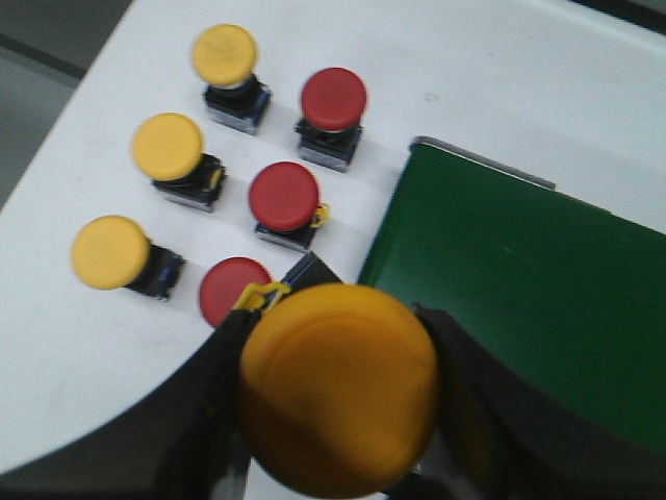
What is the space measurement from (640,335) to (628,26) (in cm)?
24.5

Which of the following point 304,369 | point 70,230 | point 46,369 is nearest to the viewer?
point 304,369

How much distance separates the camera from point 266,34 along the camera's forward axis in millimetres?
373

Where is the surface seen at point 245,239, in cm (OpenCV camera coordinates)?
(-5.9, 0.8, 33.7)

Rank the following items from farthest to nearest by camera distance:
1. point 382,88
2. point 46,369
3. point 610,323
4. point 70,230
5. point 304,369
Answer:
point 382,88 > point 70,230 > point 46,369 > point 610,323 > point 304,369

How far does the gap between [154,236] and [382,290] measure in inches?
6.39

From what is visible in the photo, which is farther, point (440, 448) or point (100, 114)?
point (100, 114)

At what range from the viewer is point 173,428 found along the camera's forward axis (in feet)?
0.23

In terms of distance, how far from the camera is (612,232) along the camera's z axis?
0.893ft

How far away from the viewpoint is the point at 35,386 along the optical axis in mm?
313

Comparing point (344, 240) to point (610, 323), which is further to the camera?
point (344, 240)

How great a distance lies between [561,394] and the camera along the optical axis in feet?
0.83

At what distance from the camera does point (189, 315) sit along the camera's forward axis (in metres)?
0.33

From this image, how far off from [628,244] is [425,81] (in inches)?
6.80

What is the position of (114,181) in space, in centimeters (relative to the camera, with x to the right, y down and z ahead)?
(-14.7, -3.0, 34.4)

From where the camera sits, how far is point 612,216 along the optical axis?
27.4 cm

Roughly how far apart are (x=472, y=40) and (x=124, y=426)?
370 millimetres

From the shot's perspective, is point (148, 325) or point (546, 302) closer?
point (546, 302)

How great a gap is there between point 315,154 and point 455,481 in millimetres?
257

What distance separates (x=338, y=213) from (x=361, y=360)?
0.818 feet

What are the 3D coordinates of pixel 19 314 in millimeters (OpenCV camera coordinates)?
(-197, 55, 322)

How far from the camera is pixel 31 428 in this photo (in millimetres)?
307

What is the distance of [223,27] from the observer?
29.0 centimetres
